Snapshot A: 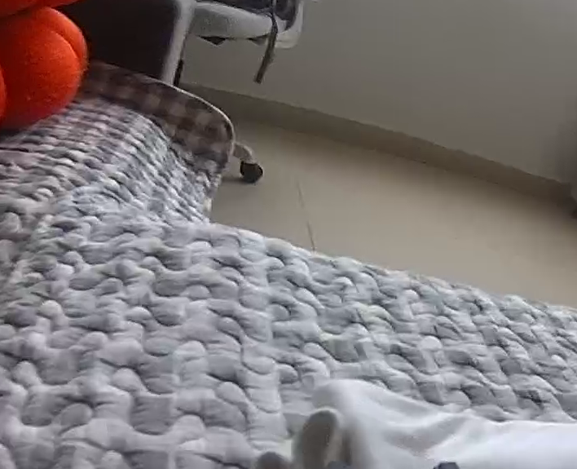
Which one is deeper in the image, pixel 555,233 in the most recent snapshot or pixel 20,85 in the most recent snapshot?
Pixel 555,233 in the most recent snapshot is further.

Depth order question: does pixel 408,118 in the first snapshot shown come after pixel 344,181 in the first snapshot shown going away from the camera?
Yes

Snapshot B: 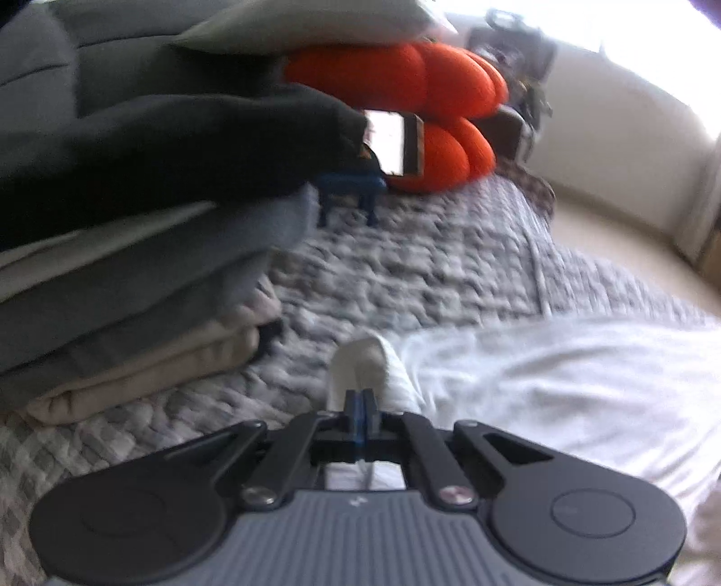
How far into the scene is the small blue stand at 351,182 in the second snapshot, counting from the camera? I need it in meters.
0.32 m from the camera.

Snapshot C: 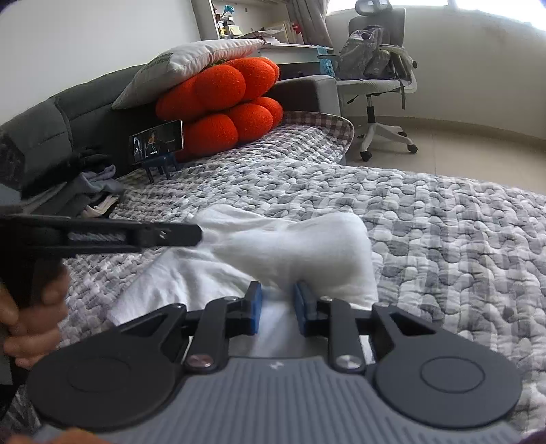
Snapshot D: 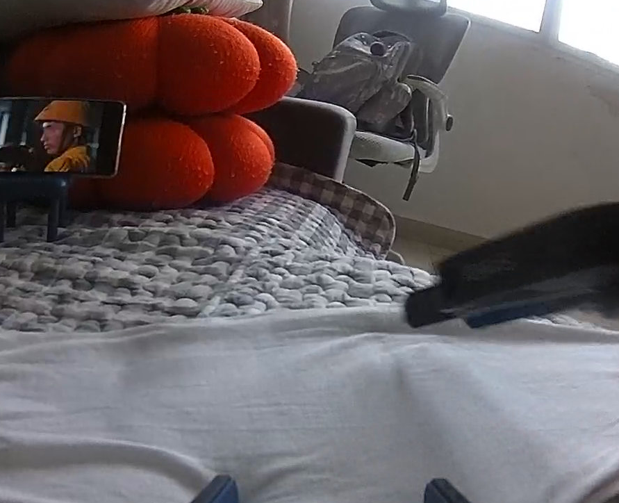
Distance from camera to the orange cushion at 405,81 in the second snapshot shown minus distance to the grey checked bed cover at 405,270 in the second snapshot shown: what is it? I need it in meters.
Close to 0.05 m.

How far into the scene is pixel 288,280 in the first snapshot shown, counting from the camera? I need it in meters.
About 0.36 m from the camera.

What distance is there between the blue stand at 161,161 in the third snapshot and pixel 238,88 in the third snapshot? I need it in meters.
0.25 m

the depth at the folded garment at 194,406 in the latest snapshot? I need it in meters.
That's 0.19 m.

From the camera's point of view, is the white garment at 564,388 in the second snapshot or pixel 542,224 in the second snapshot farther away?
Farther: pixel 542,224 in the second snapshot

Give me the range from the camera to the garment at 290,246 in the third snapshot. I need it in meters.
That's 0.17 m.

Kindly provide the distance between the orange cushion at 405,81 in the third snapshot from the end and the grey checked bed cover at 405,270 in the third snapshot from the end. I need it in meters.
About 0.26 m.

